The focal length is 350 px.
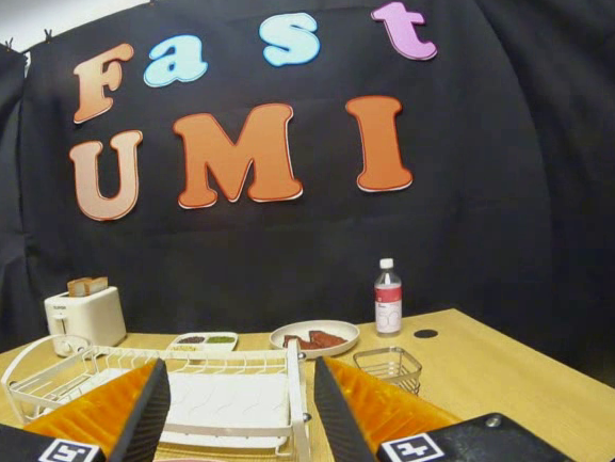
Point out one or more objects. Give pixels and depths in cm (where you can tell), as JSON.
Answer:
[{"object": "wooden table", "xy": [505, 387], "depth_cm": 39.4}, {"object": "small white dish", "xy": [205, 341], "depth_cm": 72.5}, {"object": "white toaster", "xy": [84, 315], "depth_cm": 58.2}, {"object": "white wire dish rack", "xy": [187, 387]}, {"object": "small wire basket", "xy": [389, 367]}, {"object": "bottle", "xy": [389, 298], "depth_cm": 70.9}]

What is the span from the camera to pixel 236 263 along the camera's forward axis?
90.8 centimetres

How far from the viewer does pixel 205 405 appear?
1.395 ft

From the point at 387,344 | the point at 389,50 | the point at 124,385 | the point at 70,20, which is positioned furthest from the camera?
the point at 70,20

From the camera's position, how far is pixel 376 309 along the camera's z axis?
73.2cm

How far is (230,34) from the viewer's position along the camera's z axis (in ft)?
2.966

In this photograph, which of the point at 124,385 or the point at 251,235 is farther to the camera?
the point at 251,235

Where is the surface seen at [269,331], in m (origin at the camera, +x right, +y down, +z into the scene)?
(-0.095, 0.311, 0.905)

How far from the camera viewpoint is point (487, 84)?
0.886 meters

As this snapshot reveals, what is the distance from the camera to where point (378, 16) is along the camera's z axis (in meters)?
0.891

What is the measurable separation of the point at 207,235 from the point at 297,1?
899mm

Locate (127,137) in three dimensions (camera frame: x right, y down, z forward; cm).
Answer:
(-53.0, -32.6, 91.1)

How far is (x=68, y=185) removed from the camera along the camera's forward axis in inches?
36.19

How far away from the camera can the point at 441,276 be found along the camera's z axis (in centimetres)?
89.6

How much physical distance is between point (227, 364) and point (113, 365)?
8.81 inches

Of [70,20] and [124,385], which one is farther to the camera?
[70,20]

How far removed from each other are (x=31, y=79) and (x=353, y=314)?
4.962 ft

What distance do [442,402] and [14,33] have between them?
2.354 meters
